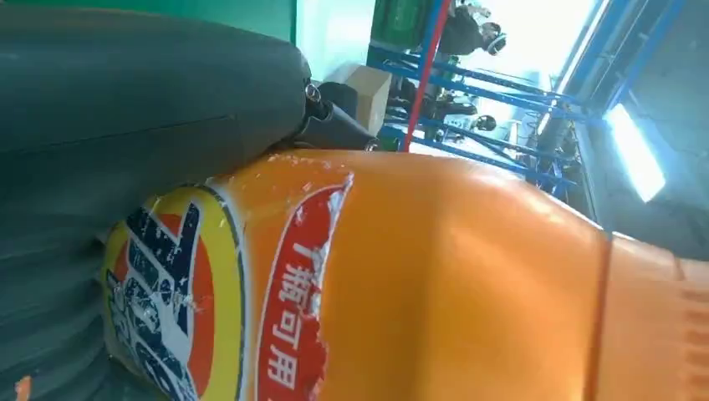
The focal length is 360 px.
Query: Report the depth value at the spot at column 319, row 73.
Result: Around 94.2 centimetres.
